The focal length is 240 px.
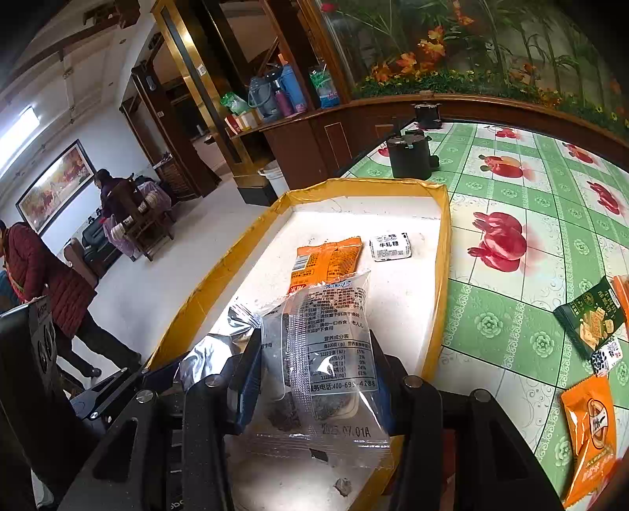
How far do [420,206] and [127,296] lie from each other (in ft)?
9.498

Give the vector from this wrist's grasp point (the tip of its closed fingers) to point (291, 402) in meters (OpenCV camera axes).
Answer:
(-0.009, 0.018, -0.039)

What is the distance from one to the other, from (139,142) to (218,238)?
3.160 metres

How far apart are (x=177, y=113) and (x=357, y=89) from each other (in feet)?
11.283

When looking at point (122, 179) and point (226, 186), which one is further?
point (226, 186)

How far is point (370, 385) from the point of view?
0.274 feet

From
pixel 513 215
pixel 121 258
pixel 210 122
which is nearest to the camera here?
pixel 513 215

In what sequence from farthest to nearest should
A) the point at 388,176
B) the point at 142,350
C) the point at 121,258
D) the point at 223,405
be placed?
the point at 121,258 > the point at 142,350 > the point at 388,176 > the point at 223,405

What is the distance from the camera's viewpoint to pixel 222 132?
1762 mm

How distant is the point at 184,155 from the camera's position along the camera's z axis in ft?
9.486

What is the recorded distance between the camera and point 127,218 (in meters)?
2.109

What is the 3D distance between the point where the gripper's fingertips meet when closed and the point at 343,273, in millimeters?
75

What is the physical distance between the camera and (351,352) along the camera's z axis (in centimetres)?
9.4

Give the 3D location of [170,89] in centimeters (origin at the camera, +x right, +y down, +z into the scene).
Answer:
(-226.4, -295.8, 256.8)

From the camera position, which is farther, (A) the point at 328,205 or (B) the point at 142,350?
(B) the point at 142,350

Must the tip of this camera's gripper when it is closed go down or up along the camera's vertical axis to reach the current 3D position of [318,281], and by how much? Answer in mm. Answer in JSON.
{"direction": "up", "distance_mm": 29}

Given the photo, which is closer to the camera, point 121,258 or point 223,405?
point 223,405

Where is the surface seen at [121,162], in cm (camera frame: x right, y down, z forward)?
(-336.8, -193.7, 299.3)

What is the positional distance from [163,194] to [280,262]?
319.6cm

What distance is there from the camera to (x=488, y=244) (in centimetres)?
17.8

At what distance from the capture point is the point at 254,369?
90mm

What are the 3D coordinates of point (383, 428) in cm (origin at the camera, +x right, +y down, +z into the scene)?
(2.5, 5.4, 6.8)

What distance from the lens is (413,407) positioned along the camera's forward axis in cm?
6.4

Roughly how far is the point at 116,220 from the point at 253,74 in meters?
2.139

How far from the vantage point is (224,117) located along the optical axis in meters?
1.575

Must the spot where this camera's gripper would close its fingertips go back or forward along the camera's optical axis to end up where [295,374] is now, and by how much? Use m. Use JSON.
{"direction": "back", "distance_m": 0.036}

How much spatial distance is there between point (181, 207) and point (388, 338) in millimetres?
4055
